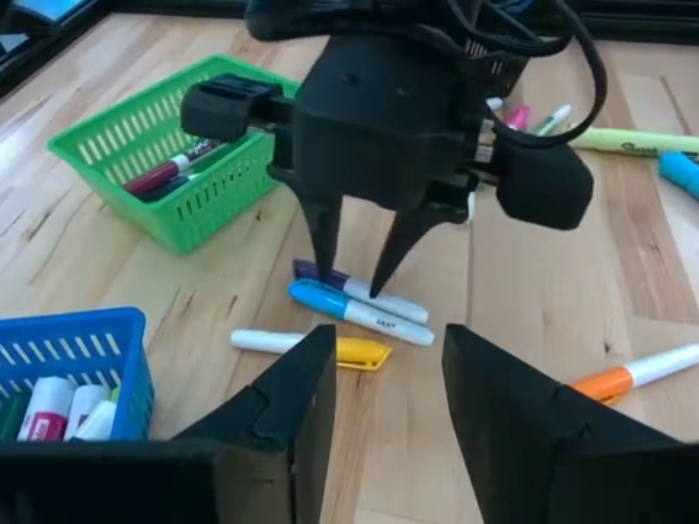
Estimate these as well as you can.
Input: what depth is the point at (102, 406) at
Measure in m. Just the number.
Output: 0.206
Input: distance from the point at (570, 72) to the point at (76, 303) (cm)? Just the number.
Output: 46.9
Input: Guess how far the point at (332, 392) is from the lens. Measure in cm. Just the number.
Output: 9.1
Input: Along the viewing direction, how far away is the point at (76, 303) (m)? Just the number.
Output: 0.288
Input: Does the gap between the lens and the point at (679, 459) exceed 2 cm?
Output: yes
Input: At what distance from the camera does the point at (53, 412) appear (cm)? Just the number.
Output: 21.7
